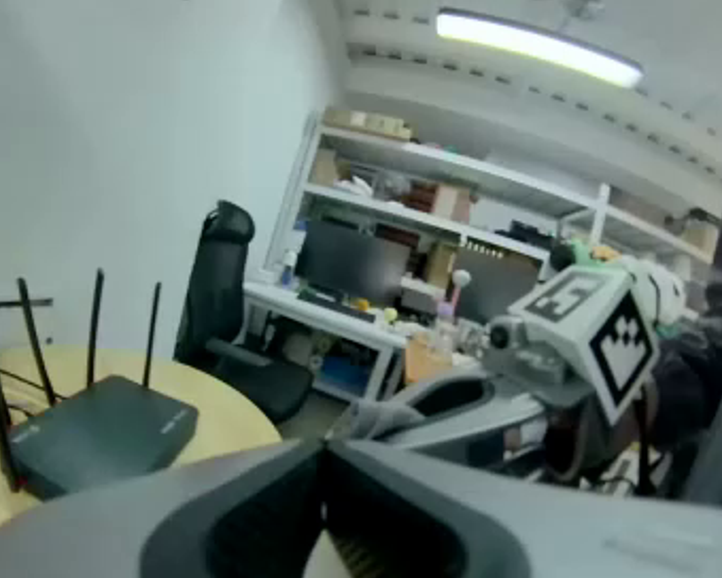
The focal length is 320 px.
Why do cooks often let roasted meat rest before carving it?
Resting helps the meat hold on to its juices when it is cut.
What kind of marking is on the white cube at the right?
Black-and-white square marker patterns
Is the router at (x=102, y=430) more than 0.18 meters from where the picture was taken? Answer yes or no.
Yes
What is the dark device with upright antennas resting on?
It is resting on a round, pale yellow table.
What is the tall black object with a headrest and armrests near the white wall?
It is a black office chair.
